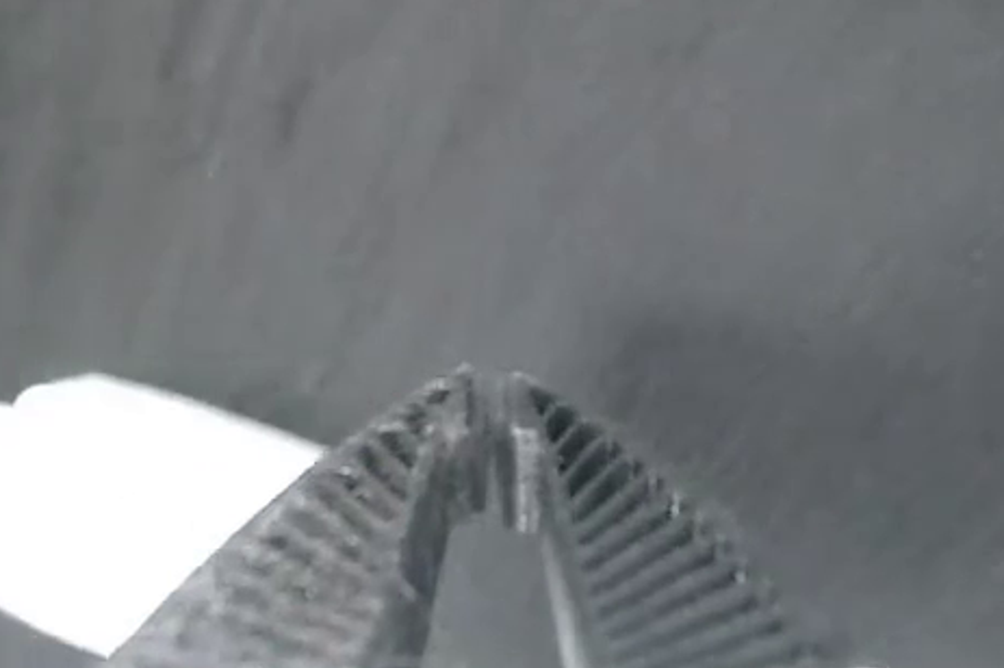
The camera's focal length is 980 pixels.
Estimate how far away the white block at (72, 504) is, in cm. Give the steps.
True size ≈ 4.0 cm
Edges: (31, 627), (116, 379)
Size in the image = √((116 − 31)² + (627 − 379)²) = 262 px
Depth = focal length × true size / size in the image = 980 × 4.0 / 262 = 15.0 cm
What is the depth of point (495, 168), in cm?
14.5
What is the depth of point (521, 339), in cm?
14.5
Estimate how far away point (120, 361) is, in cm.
14.7
